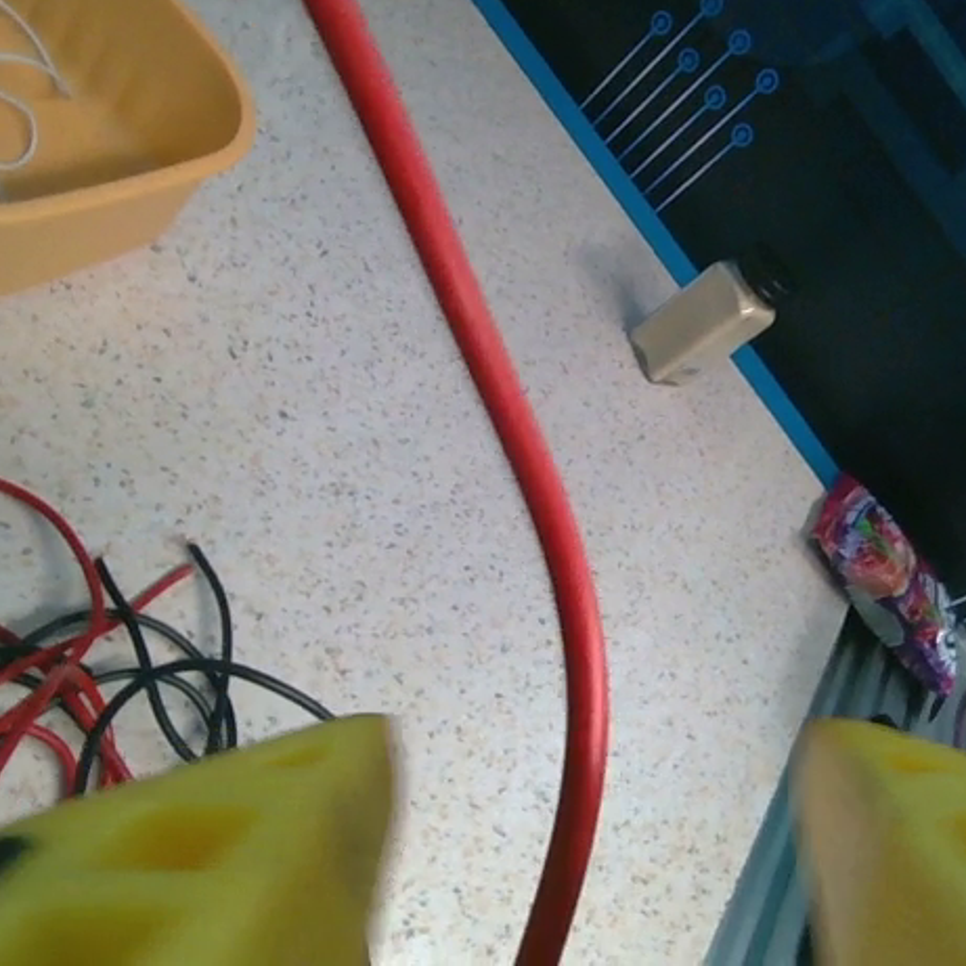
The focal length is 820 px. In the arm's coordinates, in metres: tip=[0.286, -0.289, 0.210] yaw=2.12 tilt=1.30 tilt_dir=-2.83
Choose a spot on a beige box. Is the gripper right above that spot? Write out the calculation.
Beige box: pixel (703, 323)
Spot straight below the gripper: below the picture
Gap right in the picture ≈ 0.196 m
Gap up in the picture ≈ 0.372 m
Picture right, in the arm's axes = (cos(yaw), sin(yaw)) = (cos(2.12), sin(2.12)) = (-0.522, 0.853)
Picture up, in the arm's axes = (-sin(yaw), cos(yaw)) = (-0.853, -0.522)
Move = gap right * picture right + gap up * picture up = 0.196 * (-0.522, 0.853) + 0.372 * (-0.853, -0.522) = (-0.420, -0.027) m
Target = tip + move = (0.286, -0.289) + (-0.420, -0.027) = (-0.134, -0.316) m
Distance to move = sqrt((-0.420)^2 + (-0.027)^2) = 0.421 m
Lined up (within 0.02 m)? 0.421 >= 0.02, so no
